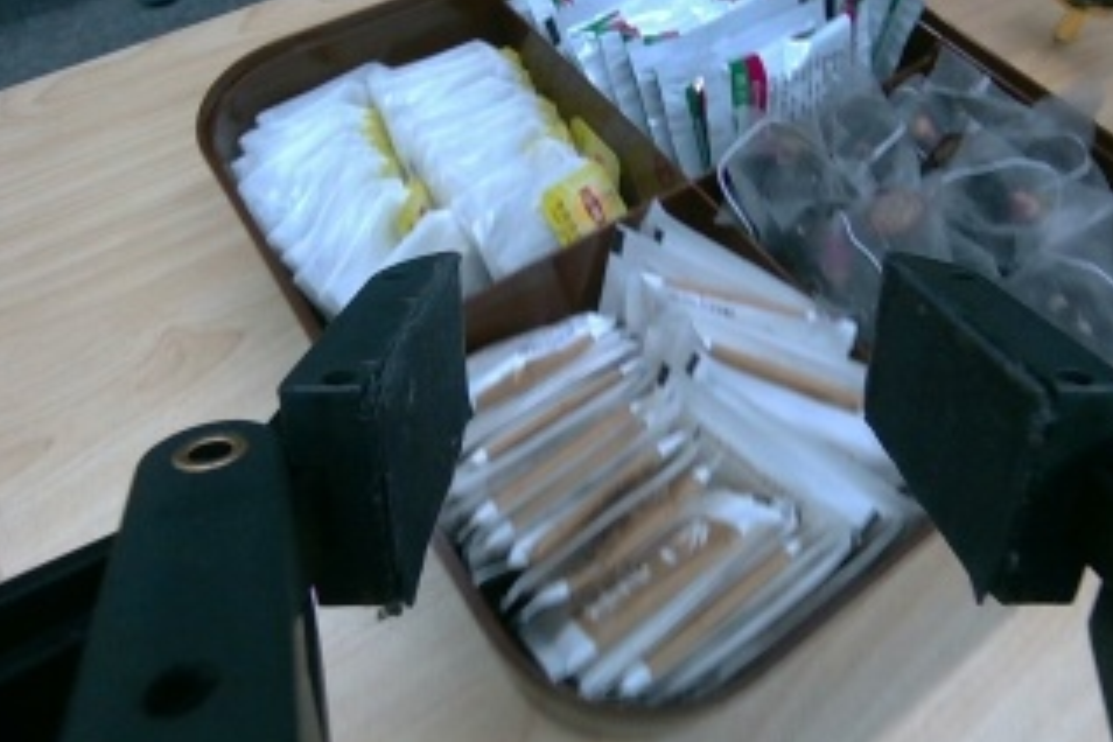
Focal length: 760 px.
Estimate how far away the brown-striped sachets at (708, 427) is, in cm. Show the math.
True size ~ 12.1 cm
Edges: (498, 609), (840, 315)
Apparent size = sqrt((840 - 498)**2 + (609 - 315)**2) = 451 px
Depth = focal length * true size / apparent size = 760 * 12.1 / 451 = 20.4 cm
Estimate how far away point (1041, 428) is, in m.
0.074
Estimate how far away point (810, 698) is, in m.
0.216
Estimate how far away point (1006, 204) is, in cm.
23.9
